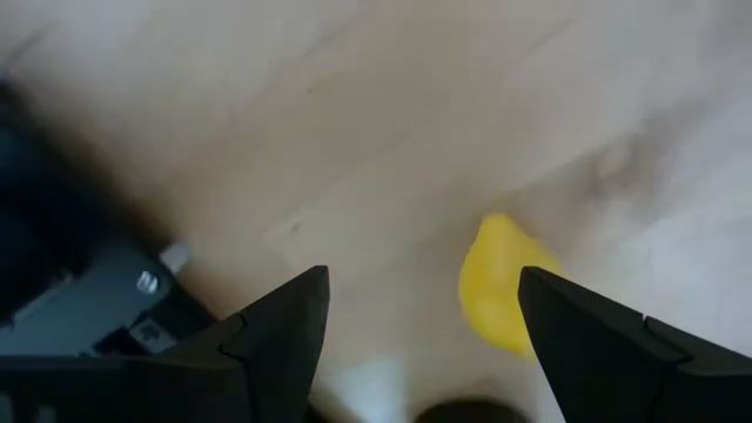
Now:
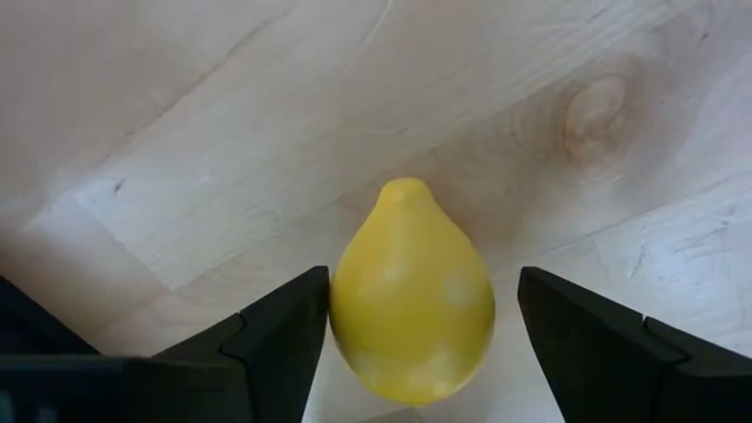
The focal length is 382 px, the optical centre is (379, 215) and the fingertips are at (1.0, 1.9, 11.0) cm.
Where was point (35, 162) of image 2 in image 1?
[238, 215]
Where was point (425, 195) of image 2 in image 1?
[510, 224]
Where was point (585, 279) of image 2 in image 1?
[613, 270]
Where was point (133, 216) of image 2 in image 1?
[302, 247]
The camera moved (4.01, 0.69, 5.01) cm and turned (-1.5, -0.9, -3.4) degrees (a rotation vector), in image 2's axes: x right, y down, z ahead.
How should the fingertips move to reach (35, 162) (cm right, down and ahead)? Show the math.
Same point in image 1: (238, 215)
Lens distortion: small
Corrected for the turn = (238, 215) rotated by (1.5, 0.9, 3.4) degrees = (245, 197)
Parallax in x = 245 - 35 = 210 px
Pixels from centre = 245 - 379 = -134 px
Depth = (focal length * move right - pixels from centre * move ahead) / parallax = (382 * 4.01 - (-134) * 5.01) / 210 = (1531.82 - (-671.34)) / 210 = 2203.16 / 210 = 10.5 cm
Right of the camera ≈ -9.6 cm
Down from the camera ≈ -1.5 cm
Offset = (right, down, depth) - fingertips = (-9.6, -1.5, 10.5) - (1.0, 1.9, 11.0) = (-10.6, -3.4, -0.5) cm
Between the fingers? no
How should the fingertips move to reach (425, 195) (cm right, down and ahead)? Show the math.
Same point in image 1: (510, 224)
Lens distortion: small
Corrected for the turn = (510, 224) rotated by (1.5, 0.9, 3.4) degrees = (516, 222)
Parallax in x = 516 - 425 = 91 px
Pixels from centre = 516 - 379 = 137 px
Depth = (focal length * move right - pixels from centre * move ahead) / parallax = (382 * 4.01 - 137 * 5.01) / 91 = (1531.82 - 686.37) / 91 = 845.45 / 91 = 9.3 cm
Right of the camera = (x - centre x) * depth / focal length = (425 - 379) * 9.3 / 382 = 1.1 cm
Down from the camera = (y - centre y) * depth / focal length = (195 - 215) * 9.3 / 382 = -0.5 cm
Offset = (right, down, depth) - fingertips = (1.1, -0.5, 9.3) - (1.0, 1.9, 11.0) = (0.1, -2.4, -1.7) cm
Between the fingers? no
